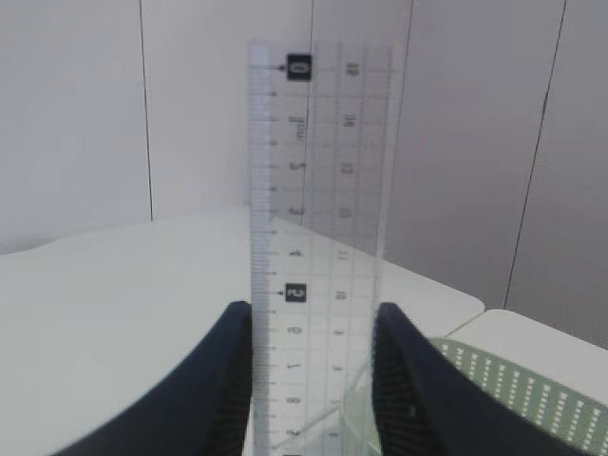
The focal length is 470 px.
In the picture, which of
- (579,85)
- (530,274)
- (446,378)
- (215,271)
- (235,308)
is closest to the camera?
(446,378)

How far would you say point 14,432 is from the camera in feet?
1.308

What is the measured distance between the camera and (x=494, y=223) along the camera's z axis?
3.821ft

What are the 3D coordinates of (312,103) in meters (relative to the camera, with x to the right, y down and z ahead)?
(0.001, -0.023, 0.101)

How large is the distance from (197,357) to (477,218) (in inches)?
46.98

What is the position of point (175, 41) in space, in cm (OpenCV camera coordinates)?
(-24.7, -32.3, 89.1)

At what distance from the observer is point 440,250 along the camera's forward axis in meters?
1.280

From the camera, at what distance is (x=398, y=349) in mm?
93

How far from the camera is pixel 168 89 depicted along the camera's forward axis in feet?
2.959

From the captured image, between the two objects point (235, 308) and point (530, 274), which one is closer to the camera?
point (235, 308)

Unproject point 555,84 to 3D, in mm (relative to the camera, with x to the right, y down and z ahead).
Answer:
(541, -276, 1021)

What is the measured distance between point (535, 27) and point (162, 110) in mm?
814

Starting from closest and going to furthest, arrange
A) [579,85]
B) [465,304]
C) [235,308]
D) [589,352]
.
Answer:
1. [235,308]
2. [589,352]
3. [465,304]
4. [579,85]

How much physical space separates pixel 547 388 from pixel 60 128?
30.95 inches

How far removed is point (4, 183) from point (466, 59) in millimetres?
1009

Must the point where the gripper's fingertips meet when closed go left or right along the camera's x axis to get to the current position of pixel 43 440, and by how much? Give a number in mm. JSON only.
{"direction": "left", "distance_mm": 222}

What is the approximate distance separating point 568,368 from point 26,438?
1.799ft

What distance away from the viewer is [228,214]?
3.265 ft

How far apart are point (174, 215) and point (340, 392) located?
35.14 inches

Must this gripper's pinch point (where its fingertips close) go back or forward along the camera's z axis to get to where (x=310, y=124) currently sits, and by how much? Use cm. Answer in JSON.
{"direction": "back", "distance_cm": 1.8}

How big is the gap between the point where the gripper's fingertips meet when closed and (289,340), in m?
0.007

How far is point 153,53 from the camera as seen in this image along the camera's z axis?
86.9 centimetres

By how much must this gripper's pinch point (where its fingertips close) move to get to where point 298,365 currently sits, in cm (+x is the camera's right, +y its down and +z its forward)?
(-0.4, 0.8, 0.1)

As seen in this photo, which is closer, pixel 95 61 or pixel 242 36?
pixel 95 61

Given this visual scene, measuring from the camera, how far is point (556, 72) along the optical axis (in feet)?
3.333

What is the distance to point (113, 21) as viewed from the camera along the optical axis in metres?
0.812

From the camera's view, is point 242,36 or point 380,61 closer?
point 380,61
